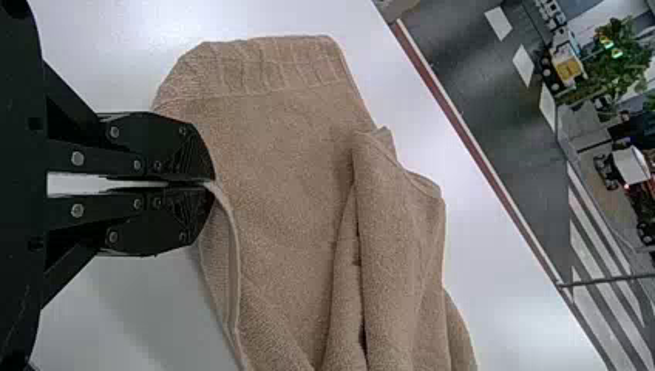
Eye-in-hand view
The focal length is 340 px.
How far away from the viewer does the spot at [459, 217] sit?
49.9 cm.
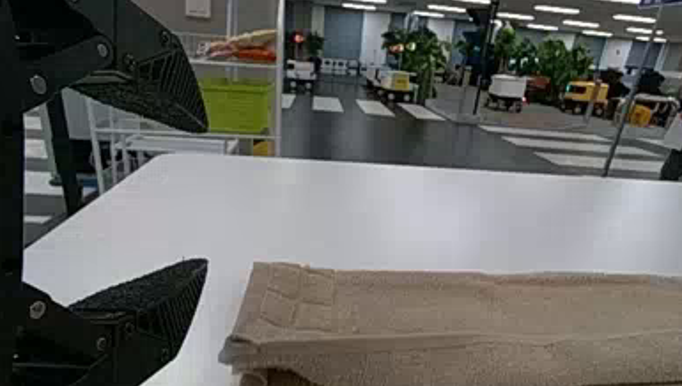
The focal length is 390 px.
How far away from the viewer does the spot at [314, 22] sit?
678.2 cm.
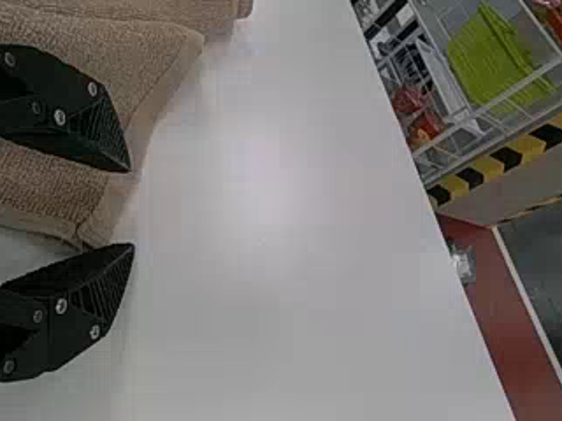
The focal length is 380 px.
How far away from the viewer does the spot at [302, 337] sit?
24.2 cm.
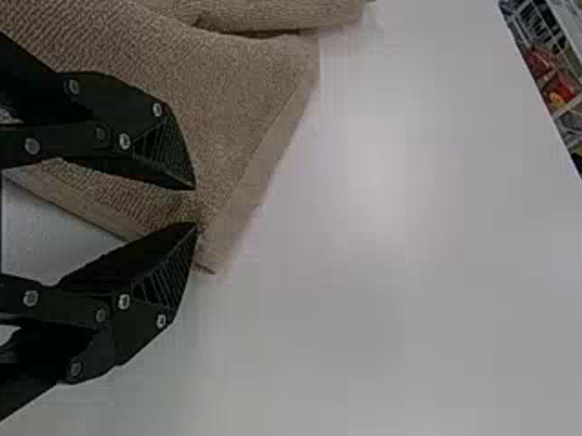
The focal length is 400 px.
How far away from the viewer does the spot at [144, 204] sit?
20.2 cm.
